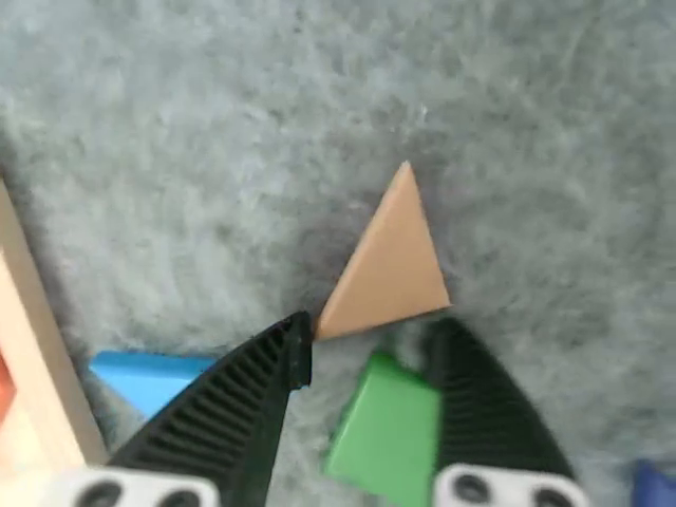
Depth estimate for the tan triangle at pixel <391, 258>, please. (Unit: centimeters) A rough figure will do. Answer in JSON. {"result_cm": 11}
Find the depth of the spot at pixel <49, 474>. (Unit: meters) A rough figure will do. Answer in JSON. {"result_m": 0.13}
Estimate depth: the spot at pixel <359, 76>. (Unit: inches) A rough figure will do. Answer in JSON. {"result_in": 4}
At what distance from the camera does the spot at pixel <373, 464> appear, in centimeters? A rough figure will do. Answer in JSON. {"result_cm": 12}
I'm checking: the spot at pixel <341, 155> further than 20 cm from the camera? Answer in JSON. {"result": false}
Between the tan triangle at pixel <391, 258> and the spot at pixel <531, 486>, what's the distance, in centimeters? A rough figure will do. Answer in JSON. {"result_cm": 5}
